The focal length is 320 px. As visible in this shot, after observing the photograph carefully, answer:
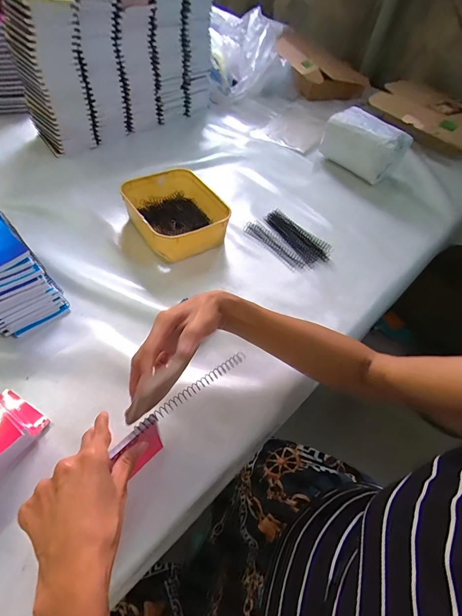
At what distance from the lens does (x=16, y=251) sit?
16.32 inches

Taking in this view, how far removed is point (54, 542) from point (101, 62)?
2.997 ft

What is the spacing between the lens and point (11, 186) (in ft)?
2.45

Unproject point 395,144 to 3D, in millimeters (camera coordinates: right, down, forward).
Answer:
(389, -387, 768)

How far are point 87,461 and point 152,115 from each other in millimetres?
949

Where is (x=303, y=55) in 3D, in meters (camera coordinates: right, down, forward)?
(0.252, -0.880, 1.137)

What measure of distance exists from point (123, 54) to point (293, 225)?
23.12 inches

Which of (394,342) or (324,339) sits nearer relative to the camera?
(324,339)

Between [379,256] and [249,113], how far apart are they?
715 millimetres

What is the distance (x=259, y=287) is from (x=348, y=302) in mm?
162

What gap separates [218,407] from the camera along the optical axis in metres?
0.42

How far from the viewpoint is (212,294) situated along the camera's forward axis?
16.03 inches

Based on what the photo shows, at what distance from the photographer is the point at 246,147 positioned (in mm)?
911

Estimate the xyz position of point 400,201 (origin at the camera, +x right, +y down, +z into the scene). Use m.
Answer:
(0.446, -0.279, 0.853)

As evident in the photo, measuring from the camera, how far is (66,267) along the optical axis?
1.866 ft

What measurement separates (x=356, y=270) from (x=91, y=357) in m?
0.51

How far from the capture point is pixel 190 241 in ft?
1.87

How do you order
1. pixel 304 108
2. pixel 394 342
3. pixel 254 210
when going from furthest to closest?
pixel 394 342 → pixel 304 108 → pixel 254 210

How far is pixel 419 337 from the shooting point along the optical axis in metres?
1.55

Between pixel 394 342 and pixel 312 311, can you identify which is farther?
pixel 394 342

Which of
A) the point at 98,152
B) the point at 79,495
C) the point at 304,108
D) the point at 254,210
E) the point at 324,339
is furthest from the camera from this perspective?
the point at 304,108

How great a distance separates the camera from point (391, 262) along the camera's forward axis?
2.277 ft

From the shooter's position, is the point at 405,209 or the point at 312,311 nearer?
the point at 312,311
